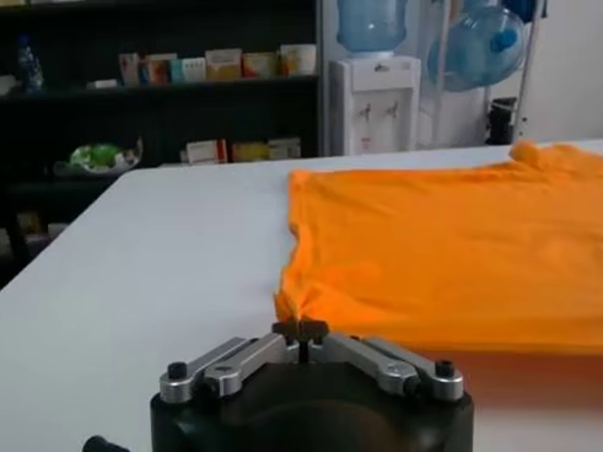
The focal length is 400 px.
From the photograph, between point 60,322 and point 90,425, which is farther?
point 60,322

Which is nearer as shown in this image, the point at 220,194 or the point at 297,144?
the point at 220,194

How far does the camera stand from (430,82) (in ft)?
6.046

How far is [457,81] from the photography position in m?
1.626

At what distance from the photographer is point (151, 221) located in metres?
0.489

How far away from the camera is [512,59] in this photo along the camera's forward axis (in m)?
1.487

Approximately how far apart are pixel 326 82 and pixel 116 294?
61.72 inches

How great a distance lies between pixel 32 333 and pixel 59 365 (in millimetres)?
54

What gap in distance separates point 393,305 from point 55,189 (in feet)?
5.838

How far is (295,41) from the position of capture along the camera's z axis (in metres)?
1.788

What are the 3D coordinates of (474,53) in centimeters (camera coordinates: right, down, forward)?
(63.3, -63.2, 151.4)

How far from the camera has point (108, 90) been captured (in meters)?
1.611

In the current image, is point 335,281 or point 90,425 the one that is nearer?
point 90,425

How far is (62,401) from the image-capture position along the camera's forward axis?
0.243 m

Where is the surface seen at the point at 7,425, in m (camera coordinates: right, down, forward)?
(-0.174, 0.118, 0.226)

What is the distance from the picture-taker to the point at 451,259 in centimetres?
37.3

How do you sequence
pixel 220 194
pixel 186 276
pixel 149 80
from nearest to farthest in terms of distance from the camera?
pixel 186 276
pixel 220 194
pixel 149 80

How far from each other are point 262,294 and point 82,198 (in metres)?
2.016

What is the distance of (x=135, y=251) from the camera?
1.387 feet

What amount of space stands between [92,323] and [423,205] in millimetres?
368

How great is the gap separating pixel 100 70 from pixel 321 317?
191.7 centimetres

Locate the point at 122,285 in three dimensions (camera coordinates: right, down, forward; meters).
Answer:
(-0.165, 0.055, 0.360)

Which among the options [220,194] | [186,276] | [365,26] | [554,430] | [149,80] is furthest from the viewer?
[149,80]
